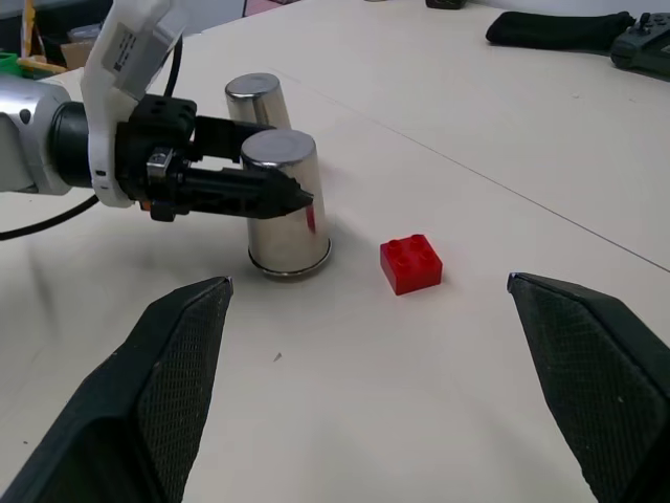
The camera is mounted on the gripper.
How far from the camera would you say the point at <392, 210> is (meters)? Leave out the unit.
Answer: 0.319
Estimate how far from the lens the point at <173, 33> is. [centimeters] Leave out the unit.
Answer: 19.3
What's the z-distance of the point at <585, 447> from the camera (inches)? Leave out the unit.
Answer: 2.8
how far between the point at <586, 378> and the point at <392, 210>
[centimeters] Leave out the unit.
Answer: 25.3
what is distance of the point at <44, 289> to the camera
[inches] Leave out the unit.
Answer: 11.3
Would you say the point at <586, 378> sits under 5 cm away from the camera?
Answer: No
